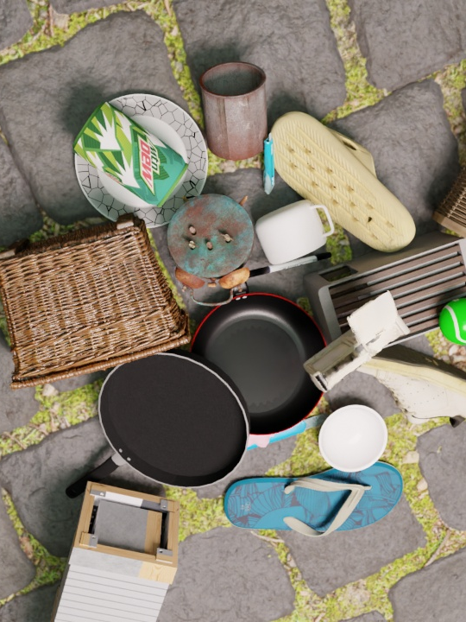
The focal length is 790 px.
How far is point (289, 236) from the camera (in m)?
1.114
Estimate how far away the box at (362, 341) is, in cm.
103.9
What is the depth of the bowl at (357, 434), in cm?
125.8
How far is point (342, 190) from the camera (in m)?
1.116
